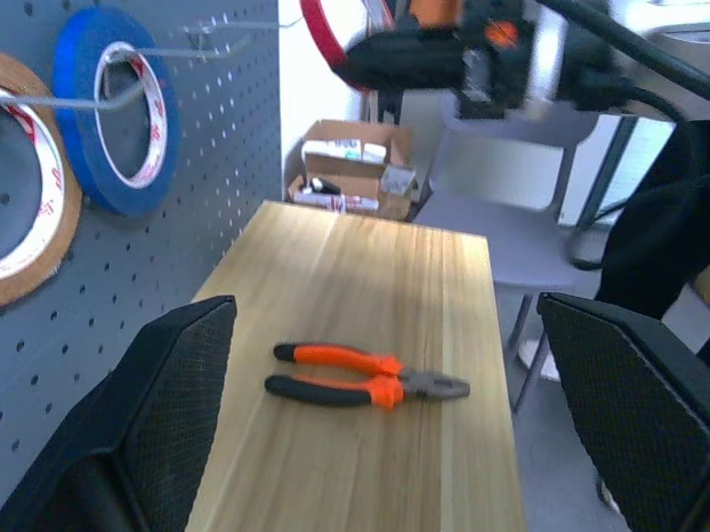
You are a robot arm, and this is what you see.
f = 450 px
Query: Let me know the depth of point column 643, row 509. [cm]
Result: 6.9 cm
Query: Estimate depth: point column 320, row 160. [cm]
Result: 109.6 cm
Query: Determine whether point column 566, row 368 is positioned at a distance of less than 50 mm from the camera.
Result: no
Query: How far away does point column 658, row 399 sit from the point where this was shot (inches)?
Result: 2.6 in
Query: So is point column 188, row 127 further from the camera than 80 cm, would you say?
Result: no
